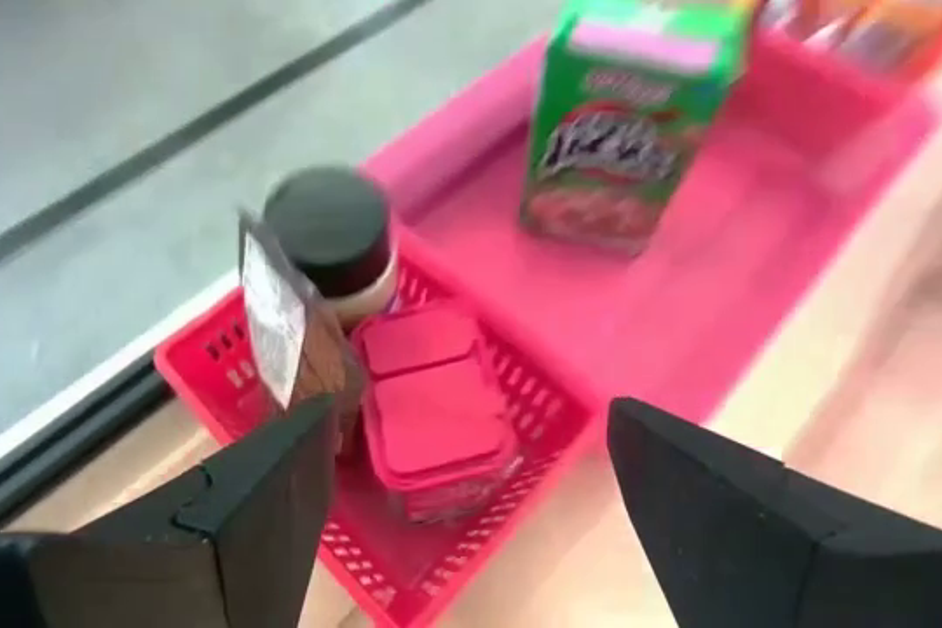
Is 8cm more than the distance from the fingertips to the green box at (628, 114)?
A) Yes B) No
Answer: B
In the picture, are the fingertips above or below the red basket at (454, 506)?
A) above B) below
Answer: A
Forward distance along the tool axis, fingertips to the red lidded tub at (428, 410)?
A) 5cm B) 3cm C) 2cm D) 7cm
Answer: D
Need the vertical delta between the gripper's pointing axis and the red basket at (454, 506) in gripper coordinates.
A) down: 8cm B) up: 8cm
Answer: A
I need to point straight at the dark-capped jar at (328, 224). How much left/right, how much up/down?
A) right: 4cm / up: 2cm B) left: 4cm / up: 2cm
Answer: B
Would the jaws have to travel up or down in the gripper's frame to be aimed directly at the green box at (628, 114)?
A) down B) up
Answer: B
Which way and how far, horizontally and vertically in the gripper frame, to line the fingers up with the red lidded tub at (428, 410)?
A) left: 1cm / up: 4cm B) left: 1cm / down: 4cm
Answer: B
